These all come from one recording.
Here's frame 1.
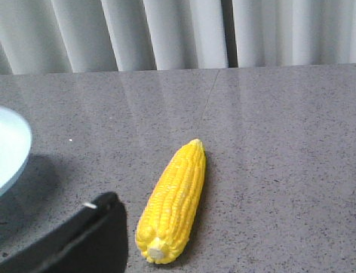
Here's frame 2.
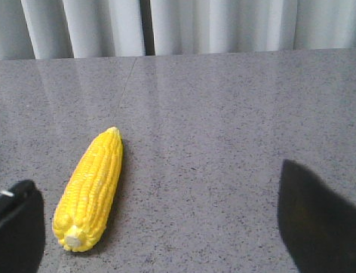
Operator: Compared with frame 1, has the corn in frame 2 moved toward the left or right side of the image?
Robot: left
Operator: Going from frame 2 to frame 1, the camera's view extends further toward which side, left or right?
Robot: left
